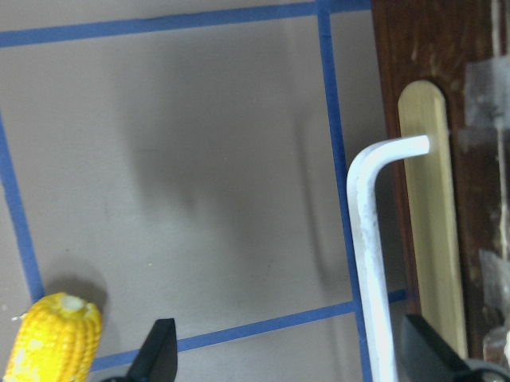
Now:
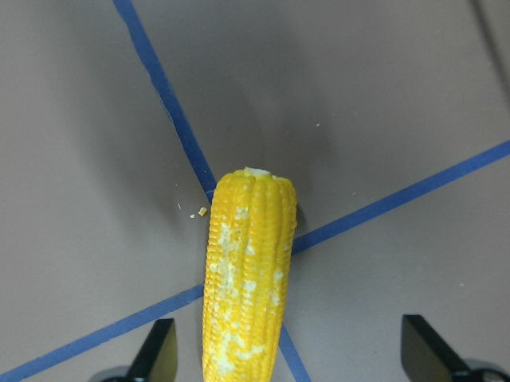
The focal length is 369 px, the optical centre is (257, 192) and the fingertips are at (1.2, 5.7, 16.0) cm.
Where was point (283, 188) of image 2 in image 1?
[82, 327]
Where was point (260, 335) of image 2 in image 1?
out of view
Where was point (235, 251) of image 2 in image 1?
[23, 374]
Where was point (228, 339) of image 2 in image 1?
out of view
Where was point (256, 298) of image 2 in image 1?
out of view
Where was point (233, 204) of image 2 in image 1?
[32, 334]
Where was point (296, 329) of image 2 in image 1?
out of view
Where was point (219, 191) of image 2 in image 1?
[29, 315]
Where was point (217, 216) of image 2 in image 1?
[19, 338]
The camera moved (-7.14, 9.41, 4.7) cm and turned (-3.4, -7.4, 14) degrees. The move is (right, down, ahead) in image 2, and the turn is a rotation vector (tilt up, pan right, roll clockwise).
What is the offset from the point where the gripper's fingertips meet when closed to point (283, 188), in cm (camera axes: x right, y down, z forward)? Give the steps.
In image 1: (82, 327)
Lens distortion: small
With the camera's turn undone = (82, 327) rotated by (3.4, 7.4, -14) degrees = (172, 327)
Shift in y = 327 - 188 = 139 px
Pixels from centre = 327 - 192 = 135 px
Depth = (focal length * move down - pixels from centre * move ahead) / shift = (369 * 9.41 - 135 * 4.7) / 139 = (3472.29 - 634.5) / 139 = 2837.79 / 139 = 20.4 cm
Right of the camera = (x - centre x) * depth / focal length = (283 - 257) * 20.4 / 369 = 1.4 cm
Down from the camera = (y - centre y) * depth / focal length = (188 - 192) * 20.4 / 369 = -0.2 cm
From the fingertips = (right, down, depth) - fingertips = (1.4, -0.2, 20.4) - (1.2, 5.7, 16.0) = (0.2, -5.9, 4.4) cm
Would the fingertips close on that exact spot? no
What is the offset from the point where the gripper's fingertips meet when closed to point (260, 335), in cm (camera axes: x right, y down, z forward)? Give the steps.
In image 1: out of view, so can't triangulate
Depth by eye ≈ 20.6 cm
Right of the camera = (x - centre x) * depth / focal length = (260 - 257) * 20.6 / 369 = 0.2 cm
Down from the camera = (y - centre y) * depth / focal length = (335 - 192) * 20.6 / 369 = 8.0 cm
From the fingertips = (right, down, depth) - fingertips = (0.2, 8.0, 20.6) - (1.2, 5.7, 16.0) = (-1.0, 2.3, 4.6) cm
Would the fingertips close on that exact spot? no
